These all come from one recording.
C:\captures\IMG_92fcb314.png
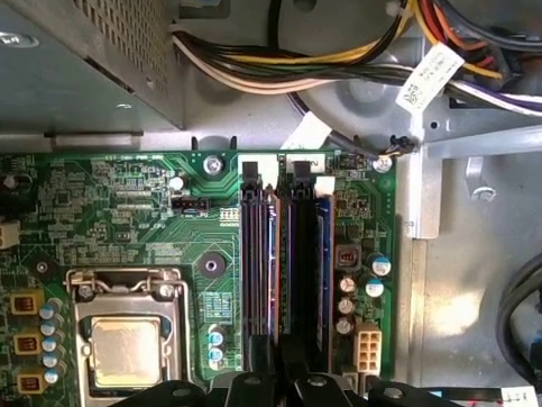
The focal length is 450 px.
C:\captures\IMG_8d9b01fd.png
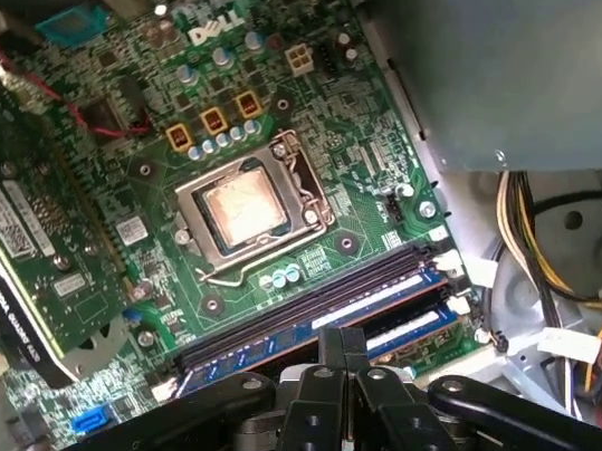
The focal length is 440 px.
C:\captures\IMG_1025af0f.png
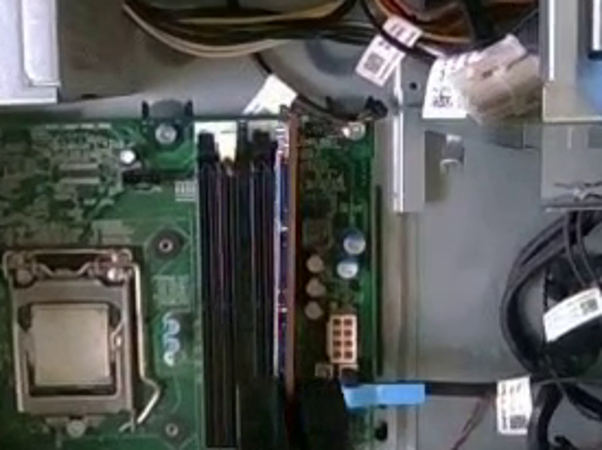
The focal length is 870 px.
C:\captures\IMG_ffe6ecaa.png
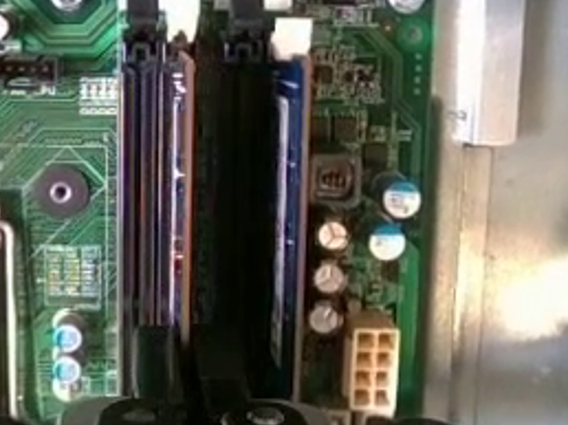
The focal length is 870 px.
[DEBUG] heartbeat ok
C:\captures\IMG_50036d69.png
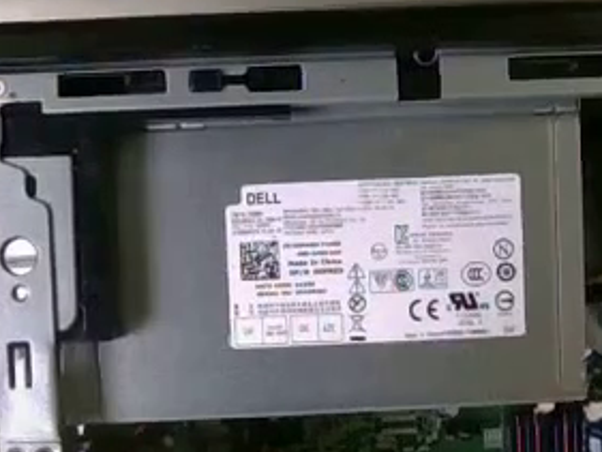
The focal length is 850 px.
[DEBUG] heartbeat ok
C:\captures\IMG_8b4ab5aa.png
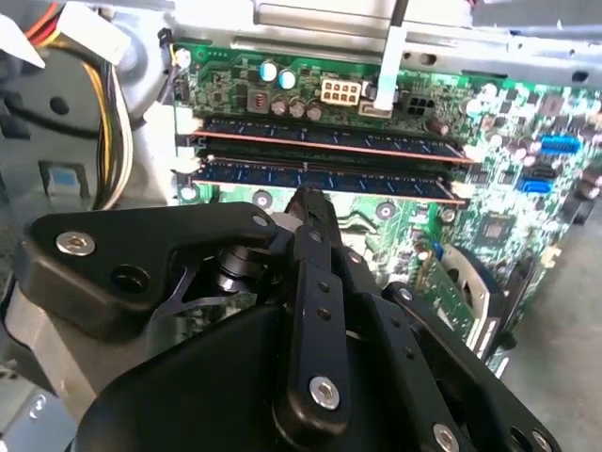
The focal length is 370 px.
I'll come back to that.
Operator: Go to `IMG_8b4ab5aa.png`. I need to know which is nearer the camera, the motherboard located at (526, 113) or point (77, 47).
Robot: point (77, 47)
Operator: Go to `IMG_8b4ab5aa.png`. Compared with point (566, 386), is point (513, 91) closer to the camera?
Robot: yes
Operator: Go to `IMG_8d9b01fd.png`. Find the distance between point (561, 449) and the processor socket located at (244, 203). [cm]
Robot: 16.1cm
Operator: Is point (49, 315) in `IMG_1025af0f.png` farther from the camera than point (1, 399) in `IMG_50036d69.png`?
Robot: yes
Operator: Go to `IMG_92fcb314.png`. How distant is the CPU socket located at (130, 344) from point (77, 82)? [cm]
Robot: 13.3cm
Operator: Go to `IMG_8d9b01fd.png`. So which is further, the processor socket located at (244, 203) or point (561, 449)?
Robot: the processor socket located at (244, 203)
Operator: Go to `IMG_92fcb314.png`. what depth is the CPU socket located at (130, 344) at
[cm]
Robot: 18.8cm
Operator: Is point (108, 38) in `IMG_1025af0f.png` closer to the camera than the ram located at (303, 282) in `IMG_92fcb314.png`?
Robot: no
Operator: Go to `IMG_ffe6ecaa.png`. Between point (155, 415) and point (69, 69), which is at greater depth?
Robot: point (69, 69)
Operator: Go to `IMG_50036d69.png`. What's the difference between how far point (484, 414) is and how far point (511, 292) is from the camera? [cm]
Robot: 14.1cm
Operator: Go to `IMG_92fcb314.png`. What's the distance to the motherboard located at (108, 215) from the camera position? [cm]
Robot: 18.8cm
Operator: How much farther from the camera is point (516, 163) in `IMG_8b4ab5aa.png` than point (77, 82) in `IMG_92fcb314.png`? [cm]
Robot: 12.4cm
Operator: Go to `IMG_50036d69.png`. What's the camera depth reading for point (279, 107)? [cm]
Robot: 21.6cm
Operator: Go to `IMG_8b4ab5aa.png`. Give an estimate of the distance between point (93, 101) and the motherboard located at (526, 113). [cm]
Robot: 23.5cm
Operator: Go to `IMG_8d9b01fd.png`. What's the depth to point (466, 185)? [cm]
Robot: 22.7cm
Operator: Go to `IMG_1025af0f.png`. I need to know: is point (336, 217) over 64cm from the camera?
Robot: no
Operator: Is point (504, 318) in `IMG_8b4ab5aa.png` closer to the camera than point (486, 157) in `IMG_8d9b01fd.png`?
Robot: no
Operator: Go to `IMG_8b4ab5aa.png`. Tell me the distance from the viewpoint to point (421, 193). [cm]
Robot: 19.0cm
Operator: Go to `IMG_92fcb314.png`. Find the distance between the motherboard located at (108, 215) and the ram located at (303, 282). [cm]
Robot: 8.8cm
